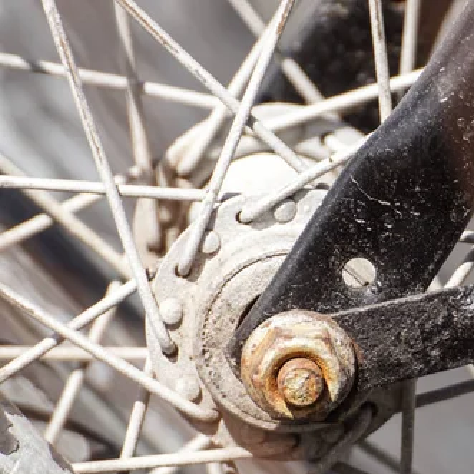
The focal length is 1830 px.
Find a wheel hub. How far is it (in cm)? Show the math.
Location: (229, 300)
Edges: (247, 446), (272, 105)
Size in pixels = √((272 − 247)² + (446 − 105)²) = 342 px
Physical size ≈ 6.7 cm
Depth = focal length × physical size / size in pixels = 1830 × 6.7 / 342 = 35.9 cm
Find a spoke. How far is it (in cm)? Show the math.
Location: (175, 458)
Edges: (75, 470), (292, 444)
Size in pixels = √((292 − 75)² + (470 − 444)²) = 219 px
Physical size ≈ 4.3 cm
Depth = focal length × physical size / size in pixels = 1830 × 4.3 / 219 = 35.9 cm
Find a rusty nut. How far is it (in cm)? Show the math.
Location: (298, 365)
Edges: (239, 373), (354, 358)
Size in pixels = √((354 − 239)² + (373 − 358)²) = 116 px
Physical size ≈ 2.1 cm
Depth = focal length × physical size / size in pixels = 1830 × 2.1 / 116 = 33.1 cm
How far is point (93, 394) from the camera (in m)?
0.456
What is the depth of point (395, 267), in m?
0.335
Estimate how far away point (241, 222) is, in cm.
35.9
